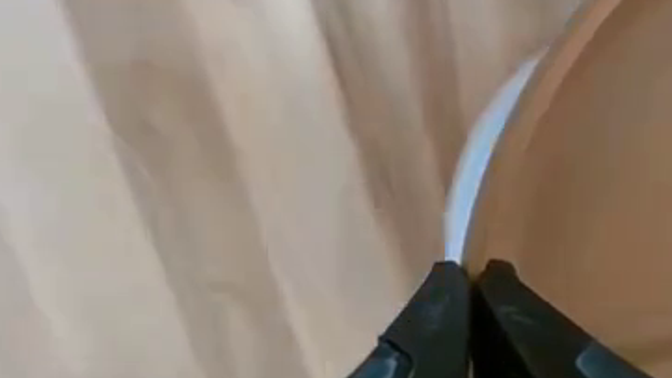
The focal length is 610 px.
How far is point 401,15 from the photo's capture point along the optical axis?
0.879ft

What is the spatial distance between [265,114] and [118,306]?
103 mm

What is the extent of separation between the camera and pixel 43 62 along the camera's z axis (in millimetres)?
250

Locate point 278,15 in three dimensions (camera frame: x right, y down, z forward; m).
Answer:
(-0.023, -0.073, 0.260)

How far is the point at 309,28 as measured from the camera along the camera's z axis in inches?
10.34

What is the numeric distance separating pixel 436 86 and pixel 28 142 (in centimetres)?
17.0

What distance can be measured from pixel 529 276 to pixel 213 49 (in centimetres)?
18.5

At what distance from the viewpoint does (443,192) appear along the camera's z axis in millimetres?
286

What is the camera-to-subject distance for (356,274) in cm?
28.6

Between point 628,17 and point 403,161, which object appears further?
point 403,161

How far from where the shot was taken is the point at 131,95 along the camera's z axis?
256 millimetres

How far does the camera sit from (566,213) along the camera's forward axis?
0.111m

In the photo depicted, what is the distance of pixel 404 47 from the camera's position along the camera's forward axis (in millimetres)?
270

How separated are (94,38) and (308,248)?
123 millimetres

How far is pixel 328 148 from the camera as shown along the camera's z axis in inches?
10.76

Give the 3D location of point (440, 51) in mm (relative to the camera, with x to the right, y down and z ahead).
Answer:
(48, -63, 273)

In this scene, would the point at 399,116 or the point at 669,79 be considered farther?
the point at 399,116

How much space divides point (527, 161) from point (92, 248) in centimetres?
21.1

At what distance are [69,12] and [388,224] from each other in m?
0.157

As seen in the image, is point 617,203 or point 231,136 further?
point 231,136

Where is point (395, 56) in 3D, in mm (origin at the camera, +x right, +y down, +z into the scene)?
(27, -59, 271)
